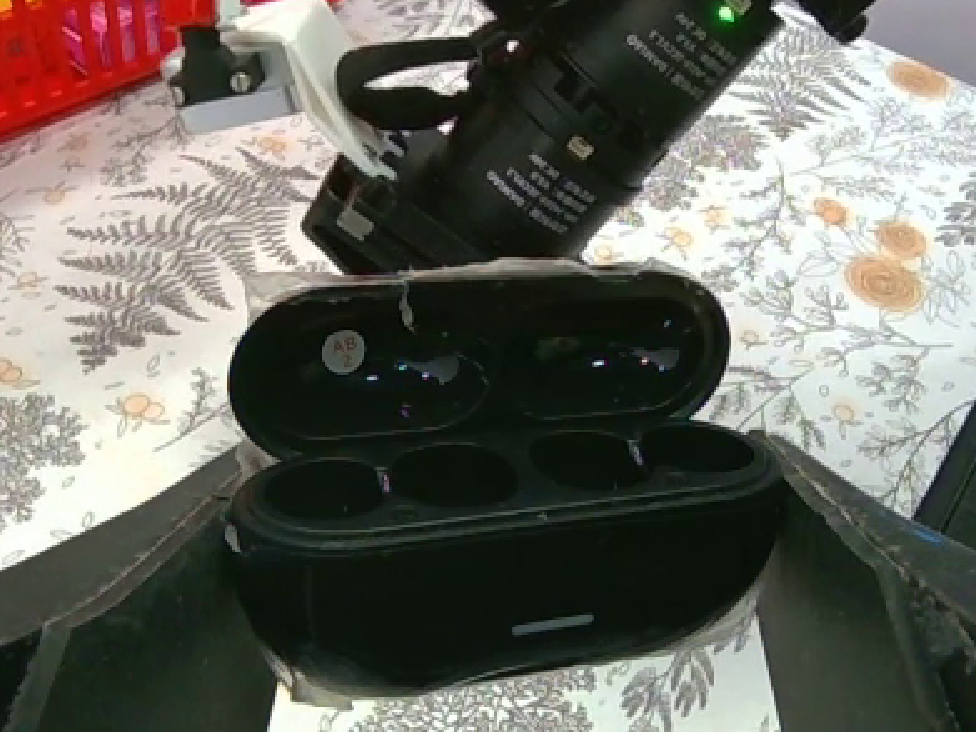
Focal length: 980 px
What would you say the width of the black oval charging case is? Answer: around 6.4 cm
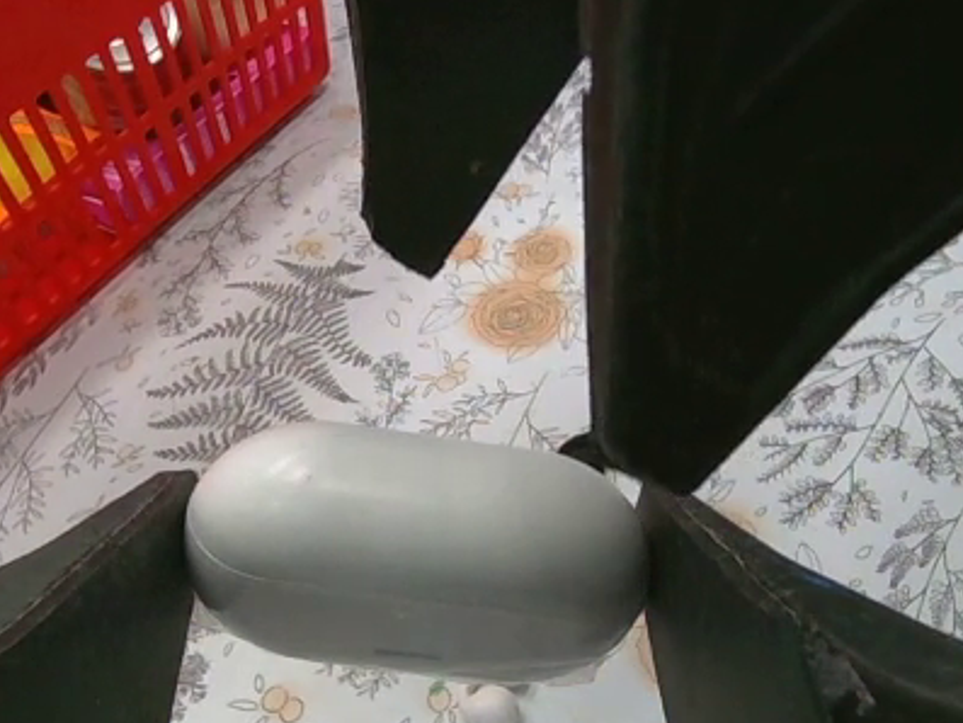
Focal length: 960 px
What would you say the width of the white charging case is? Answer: around 3.3 cm
